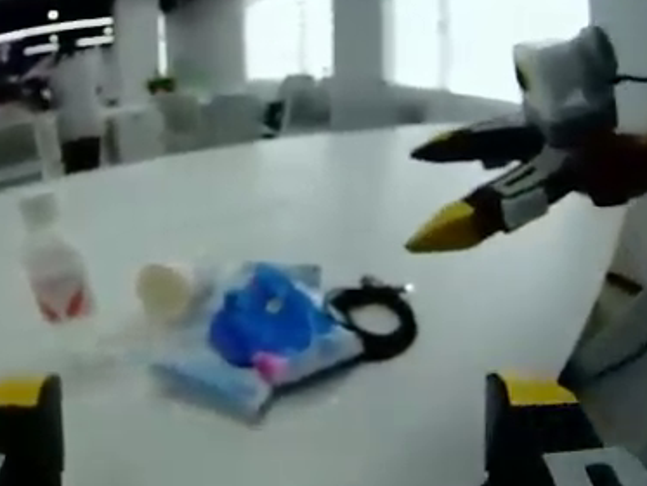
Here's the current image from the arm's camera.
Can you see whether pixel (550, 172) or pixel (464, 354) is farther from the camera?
Pixel (464, 354) sits farther back.
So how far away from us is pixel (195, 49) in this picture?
About 518 cm.
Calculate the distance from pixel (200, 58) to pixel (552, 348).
Just about 613 cm.
